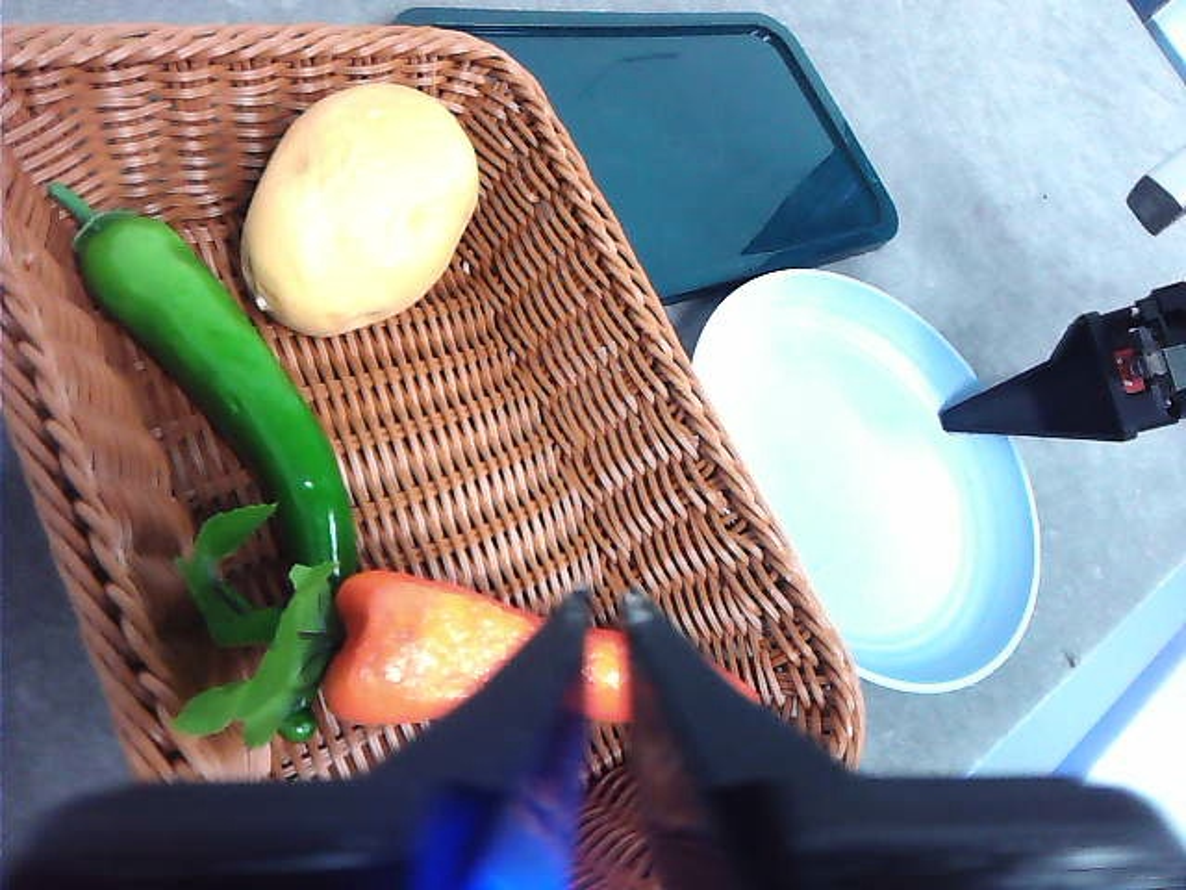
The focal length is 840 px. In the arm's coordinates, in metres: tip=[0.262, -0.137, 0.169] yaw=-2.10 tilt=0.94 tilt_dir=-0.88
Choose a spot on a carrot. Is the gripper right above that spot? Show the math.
Carrot: pixel (436, 649)
Spot straight below the gripper: (395, 759)
Offset right in the picture ~ -0.004 m
Offset up in the picture ~ 0.017 m
Picture right, in the arm's axes = (cos(yaw), sin(yaw)) = (cos(-2.10), sin(-2.10)) = (-0.505, -0.863)
Picture up, in the arm's axes = (-sin(yaw), cos(yaw)) = (0.863, -0.505)
Move = offset right * picture right + offset up * picture up = -0.004 * (-0.505, -0.863) + 0.017 * (0.863, -0.505) = (0.017, -0.005) m
Goal = tip + move = (0.262, -0.137) + (0.017, -0.005) = (0.279, -0.142) m
Length of the move = sqrt(0.017**2 + (-0.005)**2) = 0.018 m
Lined up (within 0.02 m)? 0.018 < 0.02, so yes
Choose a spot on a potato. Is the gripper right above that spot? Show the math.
Potato: pixel (362, 208)
Spot straight below the gripper: (395, 759)
Offset right in the picture ~ -0.042 m
Offset up in the picture ~ 0.143 m
Picture right, in the arm's axes = (cos(yaw), sin(yaw)) = (cos(-2.10), sin(-2.10)) = (-0.505, -0.863)
Picture up, in the arm's axes = (-sin(yaw), cos(yaw)) = (0.863, -0.505)
Move = offset right * picture right + offset up * picture up = -0.042 * (-0.505, -0.863) + 0.143 * (0.863, -0.505) = (0.145, -0.036) m
Goal = tip + move = (0.262, -0.137) + (0.145, -0.036) = (0.407, -0.173) m
Length of the move = sqrt(0.145**2 + (-0.036)**2) = 0.149 m
Lined up (within 0.02 m)? 0.149 >= 0.02, so no
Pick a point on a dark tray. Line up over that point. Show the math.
Dark tray: pixel (714, 139)
Spot straight below the gripper: (395, 759)
Offset right in the picture ~ 0.132 m
Offset up in the picture ~ 0.321 m
Picture right, in the arm's axes = (cos(yaw), sin(yaw)) = (cos(-2.10), sin(-2.10)) = (-0.505, -0.863)
Picture up, in the arm's axes = (-sin(yaw), cos(yaw)) = (0.863, -0.505)
Move = offset right * picture right + offset up * picture up = 0.132 * (-0.505, -0.863) + 0.321 * (0.863, -0.505) = (0.210, -0.276) m
Goal = tip + move = (0.262, -0.137) + (0.210, -0.276) = (0.472, -0.413) m
Length of the move = sqrt(0.210**2 + (-0.276)**2) = 0.347 m
Lined up already (within 0.02 m)? 0.347 >= 0.02, so no
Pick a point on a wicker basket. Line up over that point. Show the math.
Wicker basket: pixel (558, 427)
Spot straight below the gripper: (395, 759)
Offset right in the picture ~ 0.045 m
Offset up in the picture ~ 0.119 m
Picture right, in the arm's axes = (cos(yaw), sin(yaw)) = (cos(-2.10), sin(-2.10)) = (-0.505, -0.863)
Picture up, in the arm's axes = (-sin(yaw), cos(yaw)) = (0.863, -0.505)
Move = offset right * picture right + offset up * picture up = 0.045 * (-0.505, -0.863) + 0.119 * (0.863, -0.505) = (0.080, -0.099) m
Goal = tip + move = (0.262, -0.137) + (0.080, -0.099) = (0.342, -0.236) m
Length of the move = sqrt(0.080**2 + (-0.099)**2) = 0.127 m
Lined up already (within 0.02 m)? 0.127 >= 0.02, so no
